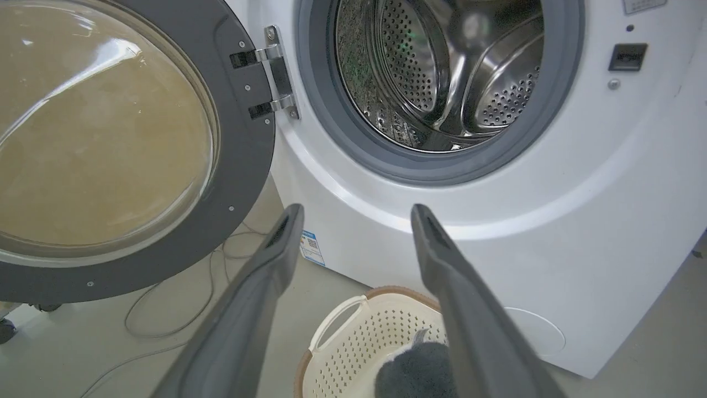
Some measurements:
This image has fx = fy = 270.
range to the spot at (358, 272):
601 mm.
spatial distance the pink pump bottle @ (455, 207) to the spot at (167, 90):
Not in the image.
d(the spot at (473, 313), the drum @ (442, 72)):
698 mm.
